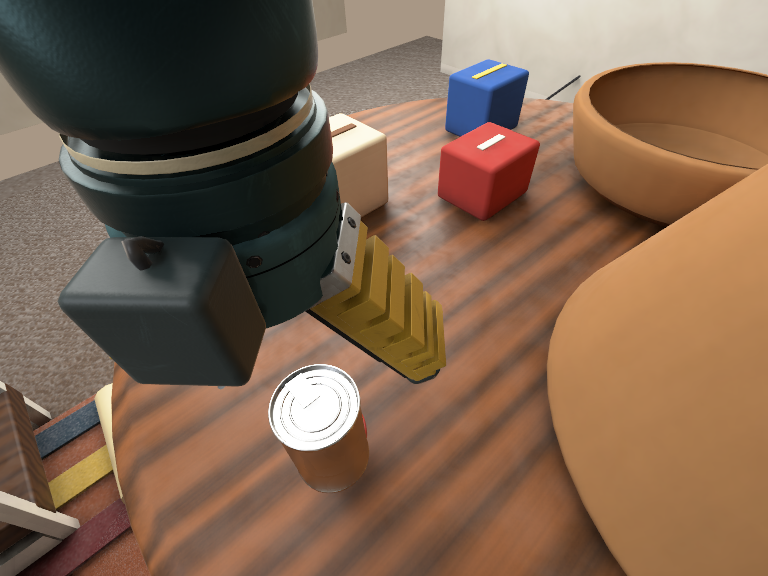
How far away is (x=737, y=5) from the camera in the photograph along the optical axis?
1.772 meters

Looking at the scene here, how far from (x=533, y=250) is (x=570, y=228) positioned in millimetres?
89

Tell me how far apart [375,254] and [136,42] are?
3.80 inches

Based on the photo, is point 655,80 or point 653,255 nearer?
point 653,255

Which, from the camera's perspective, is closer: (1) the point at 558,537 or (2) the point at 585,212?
(1) the point at 558,537

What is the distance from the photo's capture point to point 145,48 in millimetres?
66

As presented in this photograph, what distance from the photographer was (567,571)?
335 millimetres

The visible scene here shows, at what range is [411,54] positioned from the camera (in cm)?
348.5

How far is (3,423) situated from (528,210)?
1.426 m

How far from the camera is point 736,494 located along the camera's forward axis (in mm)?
254

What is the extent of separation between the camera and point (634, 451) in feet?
1.034

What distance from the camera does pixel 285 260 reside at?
108mm

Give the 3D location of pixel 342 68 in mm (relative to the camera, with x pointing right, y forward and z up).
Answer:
(-354, 3310, 1873)

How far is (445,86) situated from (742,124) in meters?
2.562

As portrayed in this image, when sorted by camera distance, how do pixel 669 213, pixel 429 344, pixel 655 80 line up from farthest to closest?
pixel 655 80, pixel 669 213, pixel 429 344

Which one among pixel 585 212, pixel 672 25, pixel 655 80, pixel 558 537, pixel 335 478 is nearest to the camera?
pixel 335 478

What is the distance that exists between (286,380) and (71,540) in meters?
1.175

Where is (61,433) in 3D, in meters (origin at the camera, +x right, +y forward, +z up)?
(-0.982, 1.180, -0.443)

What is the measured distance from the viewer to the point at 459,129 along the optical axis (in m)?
0.841

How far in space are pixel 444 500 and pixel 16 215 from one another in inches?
104.53

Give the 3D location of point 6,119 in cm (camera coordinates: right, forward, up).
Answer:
(-258.4, 265.4, 115.3)

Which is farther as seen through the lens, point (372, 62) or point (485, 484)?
point (372, 62)

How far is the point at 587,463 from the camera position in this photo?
1.158ft
